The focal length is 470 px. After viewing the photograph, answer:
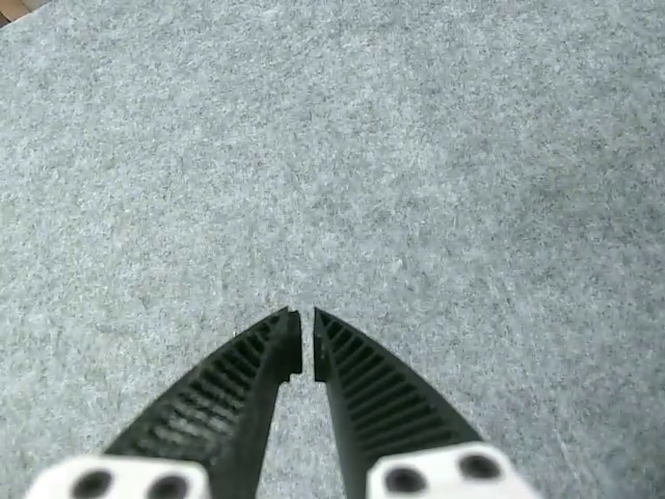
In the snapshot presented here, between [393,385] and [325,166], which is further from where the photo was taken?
[325,166]

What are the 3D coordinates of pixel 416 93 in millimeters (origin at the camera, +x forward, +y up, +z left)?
(280, 89, -53)

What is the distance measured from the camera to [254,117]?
311mm

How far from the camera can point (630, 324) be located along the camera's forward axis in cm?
23.4

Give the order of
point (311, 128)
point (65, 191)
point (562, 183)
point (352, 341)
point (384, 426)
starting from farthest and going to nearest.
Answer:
point (65, 191) > point (311, 128) > point (562, 183) > point (352, 341) > point (384, 426)

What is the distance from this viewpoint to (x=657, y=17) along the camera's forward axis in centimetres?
24.9

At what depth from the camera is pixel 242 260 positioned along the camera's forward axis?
300 millimetres

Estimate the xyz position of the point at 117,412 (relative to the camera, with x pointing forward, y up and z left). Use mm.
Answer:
(311, -111, 137)

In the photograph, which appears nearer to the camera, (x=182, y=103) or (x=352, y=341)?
(x=352, y=341)

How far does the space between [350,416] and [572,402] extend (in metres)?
0.19

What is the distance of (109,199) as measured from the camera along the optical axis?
34.0cm

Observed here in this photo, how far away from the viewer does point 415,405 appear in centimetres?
9.2

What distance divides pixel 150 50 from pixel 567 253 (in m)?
0.31

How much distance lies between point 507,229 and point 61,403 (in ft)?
1.02

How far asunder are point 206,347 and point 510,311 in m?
0.18

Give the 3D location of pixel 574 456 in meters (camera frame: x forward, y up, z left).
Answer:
(0.232, -0.105, -0.121)

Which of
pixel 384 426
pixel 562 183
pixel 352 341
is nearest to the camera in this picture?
pixel 384 426

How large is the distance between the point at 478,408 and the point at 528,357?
1.46 inches

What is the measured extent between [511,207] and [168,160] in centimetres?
22.5

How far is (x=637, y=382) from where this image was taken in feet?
0.75

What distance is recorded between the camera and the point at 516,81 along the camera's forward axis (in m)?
0.27

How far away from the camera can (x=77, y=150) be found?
0.35 metres

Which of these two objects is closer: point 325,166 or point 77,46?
point 325,166
